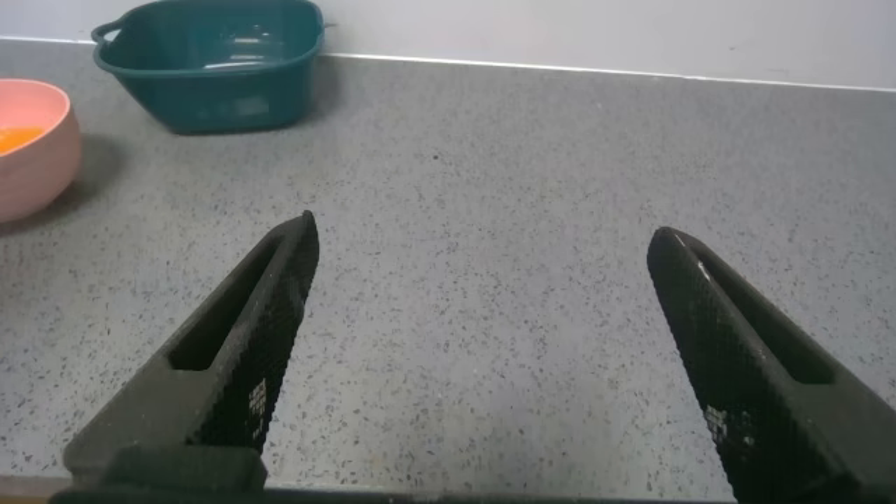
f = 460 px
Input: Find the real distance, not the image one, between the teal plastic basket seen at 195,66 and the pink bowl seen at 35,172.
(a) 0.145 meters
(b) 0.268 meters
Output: b
